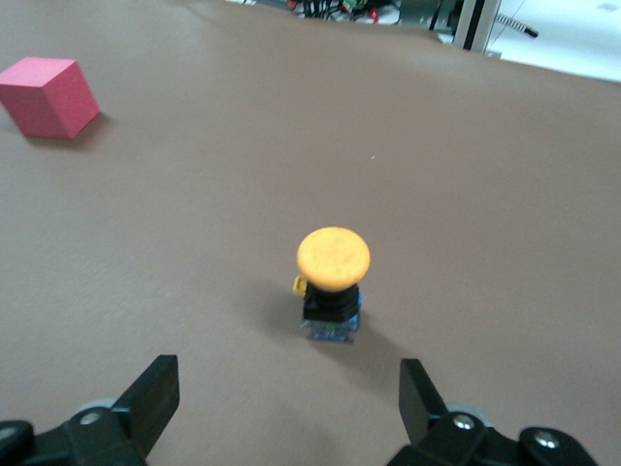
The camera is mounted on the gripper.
The photo places the pink cube at a depth of 358 mm.
Aligning the fingers with the pink cube, as seen in the wrist camera, takes a vertical move of 180 mm up.
The left-right offset of the pink cube with respect to the end effector is 247 mm left.
